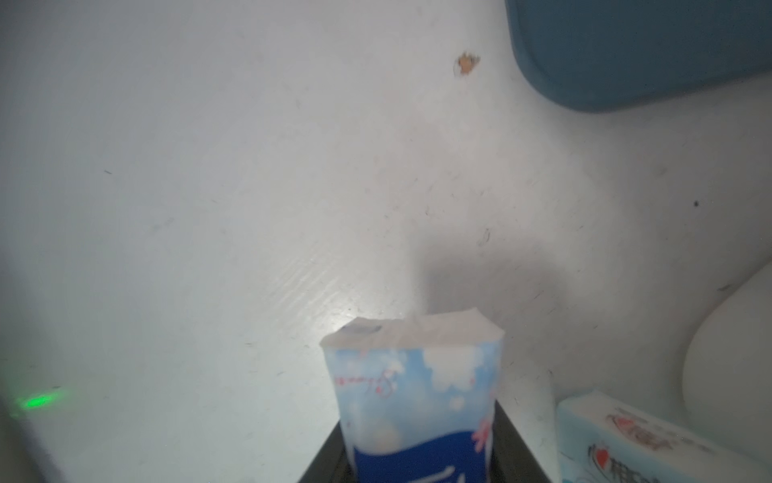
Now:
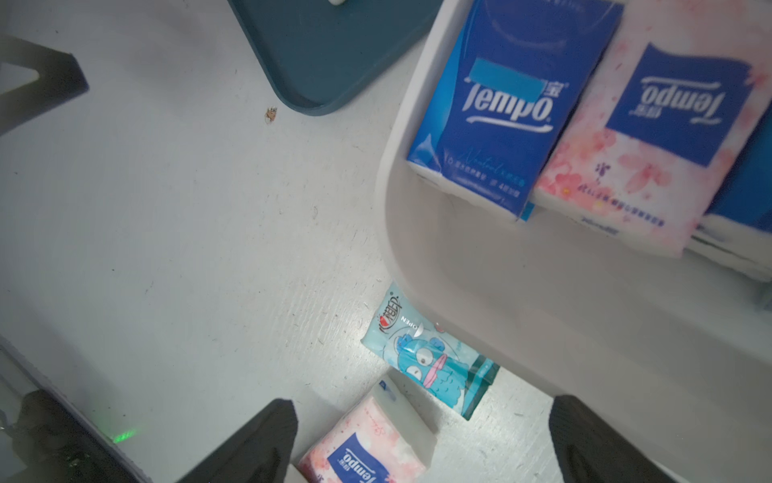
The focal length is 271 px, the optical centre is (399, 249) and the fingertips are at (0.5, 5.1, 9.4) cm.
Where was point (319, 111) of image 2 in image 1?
[558, 95]
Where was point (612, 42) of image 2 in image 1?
out of view
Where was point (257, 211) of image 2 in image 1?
[387, 194]
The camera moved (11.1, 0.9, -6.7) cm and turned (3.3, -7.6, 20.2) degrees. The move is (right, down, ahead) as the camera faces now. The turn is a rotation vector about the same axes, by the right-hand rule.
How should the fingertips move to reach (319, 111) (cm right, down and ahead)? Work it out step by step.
In image 1: (558, 95)
Lens distortion: small
Corrected for the turn = (558, 95) rotated by (-3.3, 7.6, -20.2) degrees = (537, 51)
Parallax in x = 537 − 319 = 218 px
Pixels from centre = 537 − 399 = 138 px
Depth = (focal length × move right − pixels from centre × move ahead) / parallax = (271 × 11.1 − 138 × (-6.7)) / 218 = (3008.1 − (-924.6)) / 218 = 3932.7 / 218 = 18.0 cm
Right of the camera ≈ -5.3 cm
Down from the camera ≈ -8.7 cm
Offset = (right, down, depth) − fingertips = (-5.3, -8.7, 18.0) − (0.5, 5.1, 9.4) = (-5.8, -13.8, 8.6) cm
Between the fingers? no
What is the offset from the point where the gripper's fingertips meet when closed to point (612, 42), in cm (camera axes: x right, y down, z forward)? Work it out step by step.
In image 1: out of view, so can't triangulate
Depth by eye ≈ 9.8 cm
Right of the camera ≈ 7.7 cm
Down from the camera ≈ -7.0 cm
Offset = (right, down, depth) − fingertips = (7.7, -7.0, 9.8) − (0.5, 5.1, 9.4) = (7.2, -12.1, 0.4) cm
Between the fingers? no
